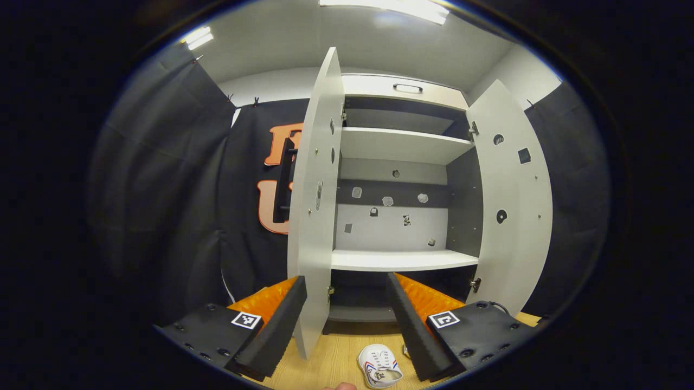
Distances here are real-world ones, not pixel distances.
[request] need distance the spot at (377, 175) to the spot at (294, 70)
Roughly is fine. Spell it out.
[reply] One hundred fifty-nine centimetres
[request] Who is nearer to the camera, the spot at (303, 315) or the spot at (294, 70)?
[reply] The spot at (303, 315)
[request] For the spot at (374, 288) and the spot at (327, 148), which is farther from the camera?
[reply] The spot at (374, 288)
[request] How far is the spot at (377, 175) from where the picture was taken? Roughly is fine. Spell it out.
[reply] Seventy centimetres
[request] How far into the scene is the spot at (349, 244), counting from the camera? Roughly is fine. Spell it out.
[reply] Seventy centimetres
